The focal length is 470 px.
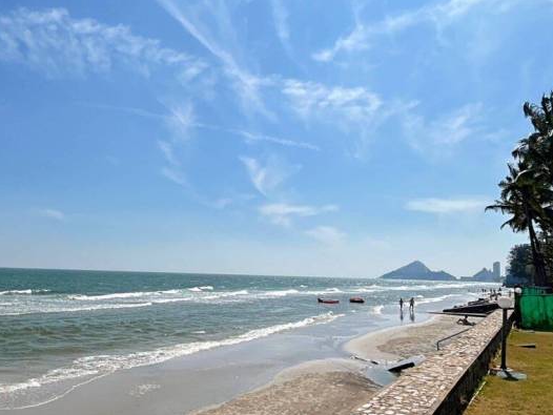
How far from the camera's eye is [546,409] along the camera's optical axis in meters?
9.62

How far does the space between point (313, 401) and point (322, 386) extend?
189cm

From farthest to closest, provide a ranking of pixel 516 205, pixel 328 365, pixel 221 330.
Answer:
pixel 516 205, pixel 221 330, pixel 328 365

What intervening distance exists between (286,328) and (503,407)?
20.9m

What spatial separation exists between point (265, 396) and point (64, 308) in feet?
96.9

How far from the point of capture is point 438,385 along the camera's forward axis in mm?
10233

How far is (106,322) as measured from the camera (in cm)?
2832

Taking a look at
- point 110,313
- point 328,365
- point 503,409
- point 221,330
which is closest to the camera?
point 503,409

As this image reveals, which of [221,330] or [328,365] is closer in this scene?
[328,365]

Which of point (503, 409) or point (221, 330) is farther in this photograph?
point (221, 330)

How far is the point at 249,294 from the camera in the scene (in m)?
72.5

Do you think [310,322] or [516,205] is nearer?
[310,322]

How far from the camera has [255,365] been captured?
1757cm

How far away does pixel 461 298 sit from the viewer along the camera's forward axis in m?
76.0

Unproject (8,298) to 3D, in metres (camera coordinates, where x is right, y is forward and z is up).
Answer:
(-28.30, 44.98, -9.75)

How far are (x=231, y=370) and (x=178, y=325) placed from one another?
13590mm

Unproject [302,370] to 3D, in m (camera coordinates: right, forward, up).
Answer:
(0.71, 16.76, -5.79)

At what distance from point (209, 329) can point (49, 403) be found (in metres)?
17.1

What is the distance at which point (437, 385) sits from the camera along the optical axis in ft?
33.6

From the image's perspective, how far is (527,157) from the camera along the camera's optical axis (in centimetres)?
3748

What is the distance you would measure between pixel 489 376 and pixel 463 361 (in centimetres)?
62

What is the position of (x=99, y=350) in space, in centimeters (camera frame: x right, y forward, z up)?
(-757, 1863, -608)

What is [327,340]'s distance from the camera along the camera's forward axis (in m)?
25.0
